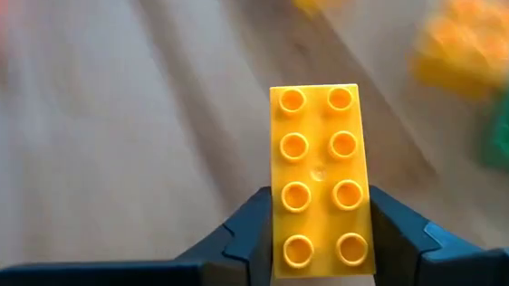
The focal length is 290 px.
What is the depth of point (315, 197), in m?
0.09
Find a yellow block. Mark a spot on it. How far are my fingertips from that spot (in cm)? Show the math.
Where the fingertips would meet: pixel (317, 199), depth: about 10.9 cm
Yellow block: pixel (322, 224), depth: about 8.7 cm
Forward = object depth - fingertip depth = 8.7 - 10.9 = -2.2 cm
Right of the fingertips: about -0.1 cm
Down from the fingertips: about 0.4 cm
Straight-line distance = sqrt(forward^2 + right^2 + down^2) = sqrt((-2.2)^2 + (-0.1)^2 + 0.4^2) = 2.2 cm
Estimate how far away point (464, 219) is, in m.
0.12
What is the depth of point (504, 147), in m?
0.10
